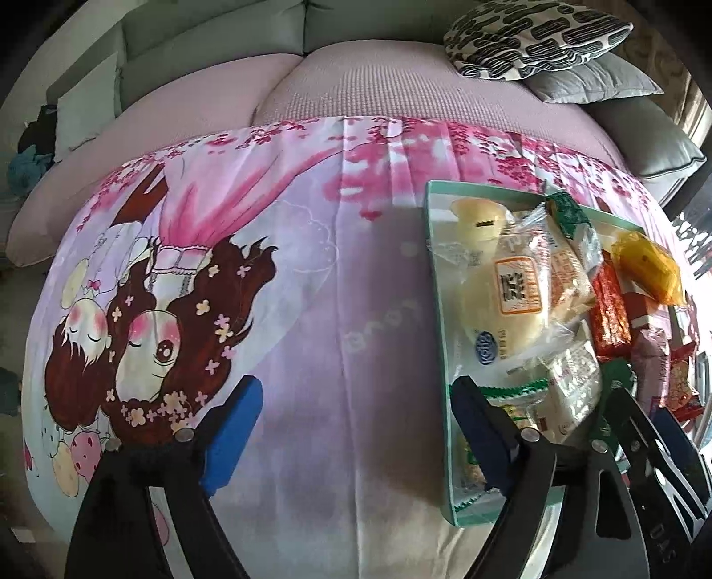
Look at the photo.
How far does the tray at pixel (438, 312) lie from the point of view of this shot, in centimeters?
Roughly 14 cm

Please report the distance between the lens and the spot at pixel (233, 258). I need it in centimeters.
Roughly 20 cm

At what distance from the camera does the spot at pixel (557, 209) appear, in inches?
Roughly 6 in

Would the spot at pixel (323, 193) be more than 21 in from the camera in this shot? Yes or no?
No

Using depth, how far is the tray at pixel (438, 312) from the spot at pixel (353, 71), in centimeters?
Roughly 44 cm

